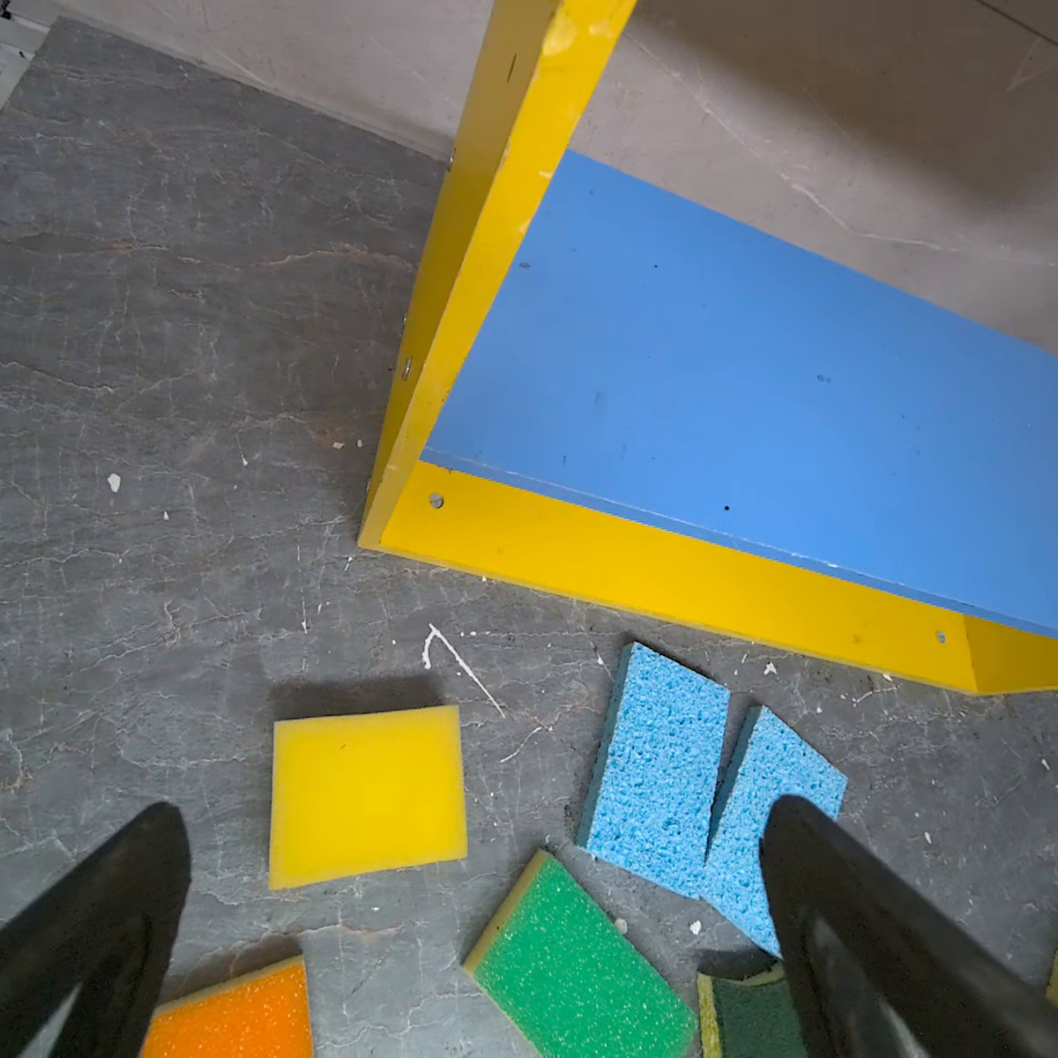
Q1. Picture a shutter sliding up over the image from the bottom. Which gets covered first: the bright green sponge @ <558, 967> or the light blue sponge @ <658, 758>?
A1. the bright green sponge

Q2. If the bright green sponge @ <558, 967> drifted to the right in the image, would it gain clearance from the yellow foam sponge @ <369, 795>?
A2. yes

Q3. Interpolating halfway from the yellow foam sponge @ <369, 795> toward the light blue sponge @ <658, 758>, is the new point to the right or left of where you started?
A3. right

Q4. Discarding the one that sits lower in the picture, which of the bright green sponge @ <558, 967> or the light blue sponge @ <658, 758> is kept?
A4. the light blue sponge

